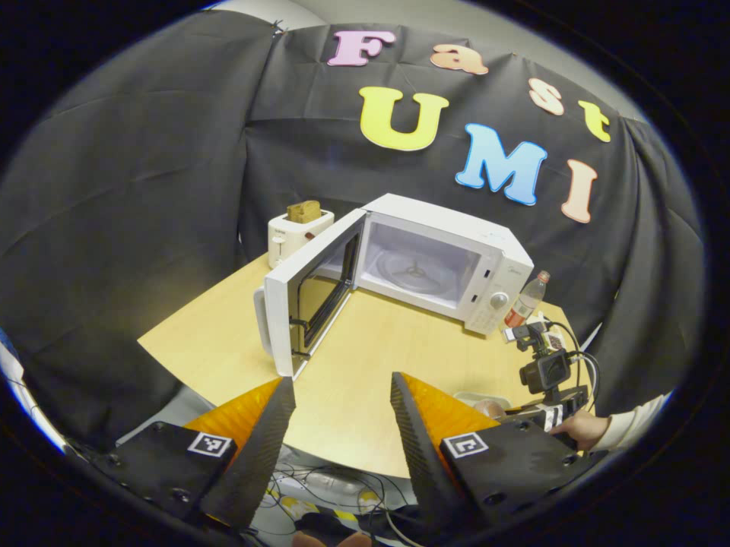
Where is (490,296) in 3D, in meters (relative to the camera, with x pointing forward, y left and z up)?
(0.548, -0.314, -0.063)

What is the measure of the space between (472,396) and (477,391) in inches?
1.31

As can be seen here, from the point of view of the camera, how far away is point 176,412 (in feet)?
2.424

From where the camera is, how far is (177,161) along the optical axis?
1.914 feet

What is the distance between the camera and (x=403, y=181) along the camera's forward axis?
91.1 cm

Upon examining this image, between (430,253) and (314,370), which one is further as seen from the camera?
(430,253)

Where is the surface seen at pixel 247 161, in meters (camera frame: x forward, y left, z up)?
(0.923, 0.533, 0.602)

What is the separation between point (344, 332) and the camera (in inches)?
21.90

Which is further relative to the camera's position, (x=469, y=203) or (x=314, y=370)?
(x=469, y=203)

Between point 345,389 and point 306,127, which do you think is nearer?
point 345,389

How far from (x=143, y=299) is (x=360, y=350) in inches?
31.78

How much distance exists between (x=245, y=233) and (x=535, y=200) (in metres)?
1.395

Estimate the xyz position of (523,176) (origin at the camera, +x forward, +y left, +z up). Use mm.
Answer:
(782, -676, 462)

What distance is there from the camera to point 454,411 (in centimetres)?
9.3

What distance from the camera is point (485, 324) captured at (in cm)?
59.8

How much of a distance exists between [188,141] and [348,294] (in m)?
0.867

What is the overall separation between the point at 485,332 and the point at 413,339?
225 mm

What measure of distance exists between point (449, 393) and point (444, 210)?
1.984ft

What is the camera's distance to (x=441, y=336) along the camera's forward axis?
23.64 inches

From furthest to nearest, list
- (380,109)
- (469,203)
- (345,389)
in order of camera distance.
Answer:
(469,203) > (380,109) > (345,389)

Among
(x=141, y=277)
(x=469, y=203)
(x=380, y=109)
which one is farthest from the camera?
(x=469, y=203)

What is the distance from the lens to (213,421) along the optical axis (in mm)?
74

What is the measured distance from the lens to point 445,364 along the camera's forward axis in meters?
0.516
